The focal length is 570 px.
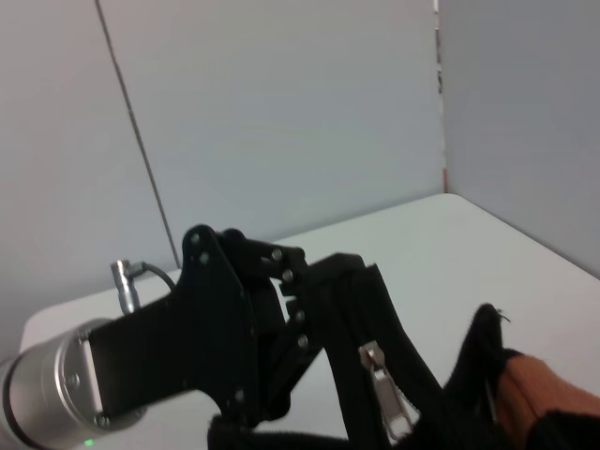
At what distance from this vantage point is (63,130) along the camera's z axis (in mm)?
633

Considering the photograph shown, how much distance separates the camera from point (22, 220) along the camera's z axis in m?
0.66

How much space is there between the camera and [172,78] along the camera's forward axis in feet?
2.12

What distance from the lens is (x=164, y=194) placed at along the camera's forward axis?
0.69m

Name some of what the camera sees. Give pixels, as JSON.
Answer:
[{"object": "zipper", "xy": [387, 385]}]

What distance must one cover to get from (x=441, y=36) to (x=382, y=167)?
0.601ft

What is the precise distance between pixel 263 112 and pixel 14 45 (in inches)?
10.75

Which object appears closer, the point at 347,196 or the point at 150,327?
the point at 150,327

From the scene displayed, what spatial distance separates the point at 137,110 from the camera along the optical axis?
0.65m

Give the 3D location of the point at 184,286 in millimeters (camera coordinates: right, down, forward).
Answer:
(-43, 21, 201)

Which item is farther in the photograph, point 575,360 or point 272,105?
point 272,105

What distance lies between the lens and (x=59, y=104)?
623 millimetres

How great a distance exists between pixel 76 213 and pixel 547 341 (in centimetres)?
52.4

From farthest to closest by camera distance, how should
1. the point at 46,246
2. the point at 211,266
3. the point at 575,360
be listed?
1. the point at 46,246
2. the point at 575,360
3. the point at 211,266

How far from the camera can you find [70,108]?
627 millimetres

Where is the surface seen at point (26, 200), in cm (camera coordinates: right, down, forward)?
(-31.7, -3.0, 65.1)

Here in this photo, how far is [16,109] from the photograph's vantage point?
0.61 meters

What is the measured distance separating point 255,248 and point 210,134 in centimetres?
51.1
